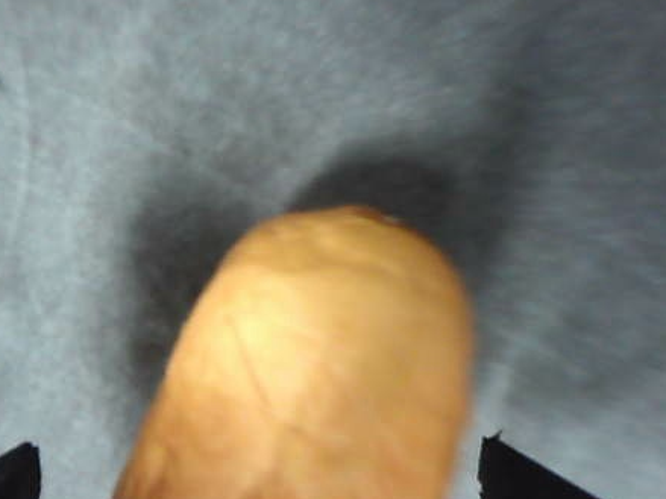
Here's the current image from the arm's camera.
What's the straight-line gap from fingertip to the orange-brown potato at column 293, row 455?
I estimate 2.8 cm.
